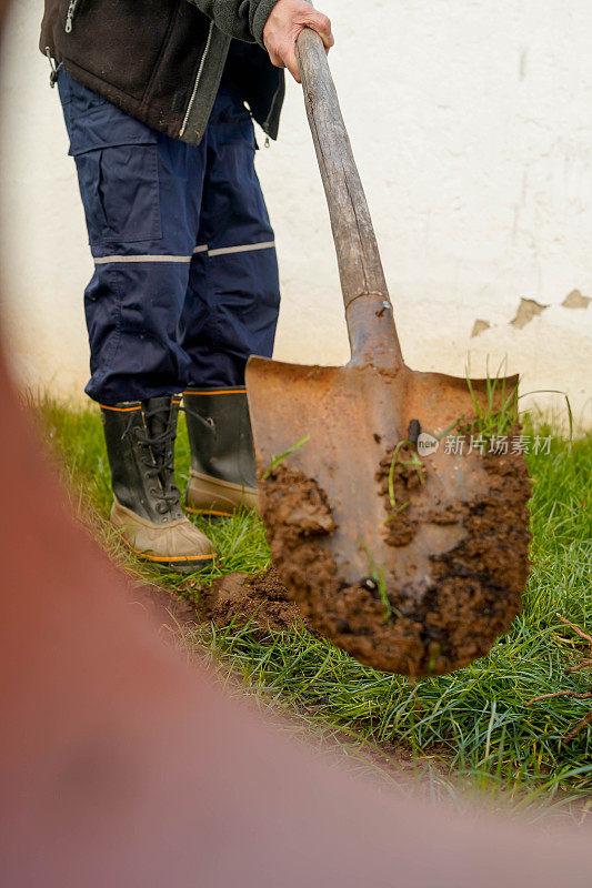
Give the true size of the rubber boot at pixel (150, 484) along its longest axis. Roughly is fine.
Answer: 0.3 metres.
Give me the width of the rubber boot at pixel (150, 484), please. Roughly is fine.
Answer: 0.1 metres.
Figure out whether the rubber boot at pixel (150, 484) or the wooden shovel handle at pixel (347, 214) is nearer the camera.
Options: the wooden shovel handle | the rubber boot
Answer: the wooden shovel handle
